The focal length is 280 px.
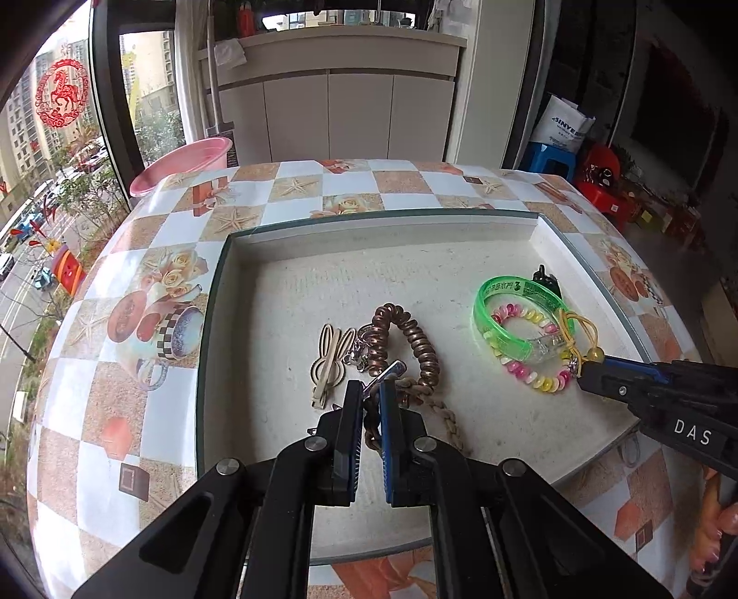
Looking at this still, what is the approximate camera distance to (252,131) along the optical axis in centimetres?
104.1

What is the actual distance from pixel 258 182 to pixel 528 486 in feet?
1.25

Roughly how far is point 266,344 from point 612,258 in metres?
0.39

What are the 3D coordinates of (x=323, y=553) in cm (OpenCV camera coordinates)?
(-2.3, 11.5, 10.0)

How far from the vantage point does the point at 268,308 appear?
189 mm

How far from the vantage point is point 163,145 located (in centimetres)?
84.5

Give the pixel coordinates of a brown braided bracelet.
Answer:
[443,415]

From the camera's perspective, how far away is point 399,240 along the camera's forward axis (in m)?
0.23

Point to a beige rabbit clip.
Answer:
(330,360)

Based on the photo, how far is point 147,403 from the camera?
13.5 cm

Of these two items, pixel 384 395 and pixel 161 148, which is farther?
pixel 161 148

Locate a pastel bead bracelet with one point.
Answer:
[535, 373]

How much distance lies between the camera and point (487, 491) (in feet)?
0.20

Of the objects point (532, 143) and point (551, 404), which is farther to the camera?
point (532, 143)

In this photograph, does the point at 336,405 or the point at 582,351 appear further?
the point at 582,351

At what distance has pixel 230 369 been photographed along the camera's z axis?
153 mm

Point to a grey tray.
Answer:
(212, 323)

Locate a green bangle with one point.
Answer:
(517, 300)

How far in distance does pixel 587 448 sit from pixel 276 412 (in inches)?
7.76

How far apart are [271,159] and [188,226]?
1.20 metres

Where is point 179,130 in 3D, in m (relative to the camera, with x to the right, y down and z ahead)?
(-0.938, -0.899, 0.924)

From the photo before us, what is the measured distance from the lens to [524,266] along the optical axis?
9.12 inches

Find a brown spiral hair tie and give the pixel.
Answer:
(415,337)
